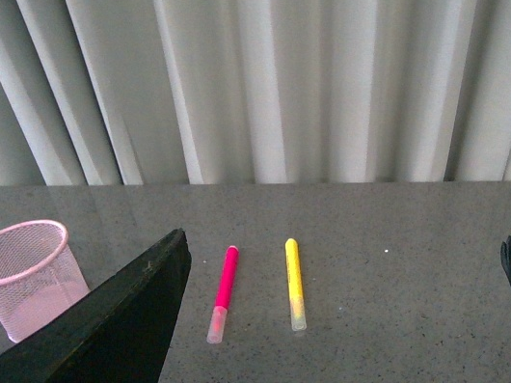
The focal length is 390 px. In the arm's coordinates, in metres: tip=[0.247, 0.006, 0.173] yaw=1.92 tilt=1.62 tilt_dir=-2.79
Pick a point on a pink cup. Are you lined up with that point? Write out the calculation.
Pink cup: at (33, 277)
Where the gripper would land if lowered vertically: below the picture
Offset right in the picture ≈ -0.271 m
Offset up in the picture ≈ 0.183 m
Picture right, in the arm's axes = (cos(yaw), sin(yaw)) = (cos(1.92), sin(1.92)) = (-0.342, 0.940)
Picture up, in the arm's axes = (-sin(yaw), cos(yaw)) = (-0.940, -0.342)
Move = offset right × picture right + offset up × picture up = -0.271 × (-0.342, 0.940) + 0.183 × (-0.940, -0.342) = (-0.079, -0.317) m
New position = tip + move = (0.247, 0.006) + (-0.079, -0.317) = (0.168, -0.311) m
Length of the move = √((-0.079)² + (-0.317)²) = 0.327 m
Lined up (within 0.02 m)? 0.327 ≥ 0.02, so no
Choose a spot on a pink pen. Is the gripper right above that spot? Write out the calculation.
Pink pen: at (223, 294)
Where the gripper would land if lowered vertically: below the picture
Offset right in the picture ≈ -0.114 m
Offset up in the picture ≈ 0.236 m
Picture right, in the arm's axes = (cos(yaw), sin(yaw)) = (cos(1.92), sin(1.92)) = (-0.342, 0.940)
Picture up, in the arm's axes = (-sin(yaw), cos(yaw)) = (-0.940, -0.342)
Move = offset right × picture right + offset up × picture up = -0.114 × (-0.342, 0.940) + 0.236 × (-0.940, -0.342) = (-0.183, -0.188) m
New position = tip + move = (0.247, 0.006) + (-0.183, -0.188) = (0.064, -0.182) m
Length of the move = √((-0.183)² + (-0.188)²) = 0.262 m
Lined up (within 0.02 m)? 0.262 ≥ 0.02, so no
